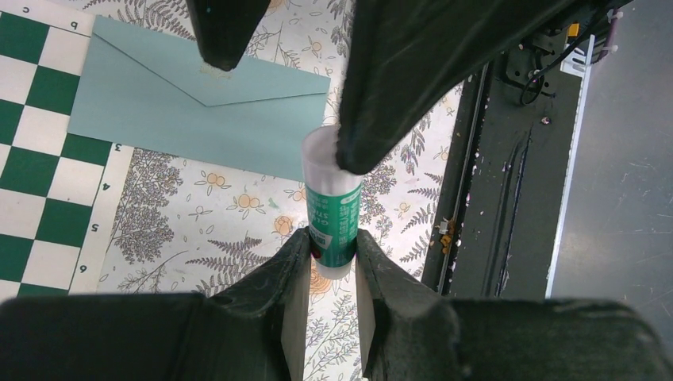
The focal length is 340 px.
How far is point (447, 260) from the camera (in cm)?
37.5
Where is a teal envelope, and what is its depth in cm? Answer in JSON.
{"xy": [159, 103], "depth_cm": 31.3}
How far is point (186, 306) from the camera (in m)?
0.04
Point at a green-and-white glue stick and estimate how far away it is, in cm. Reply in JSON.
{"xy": [332, 184], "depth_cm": 10.2}
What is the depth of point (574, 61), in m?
0.41
